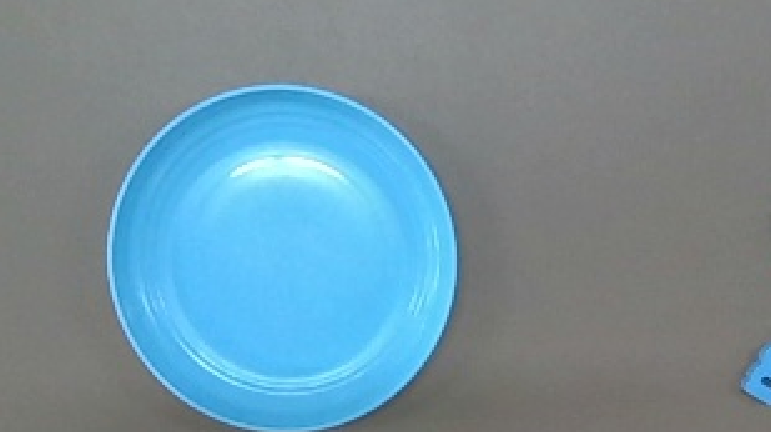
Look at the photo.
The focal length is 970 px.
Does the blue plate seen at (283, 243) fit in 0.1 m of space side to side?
Nope.
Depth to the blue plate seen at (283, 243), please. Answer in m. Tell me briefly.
0.566 m, roughly.
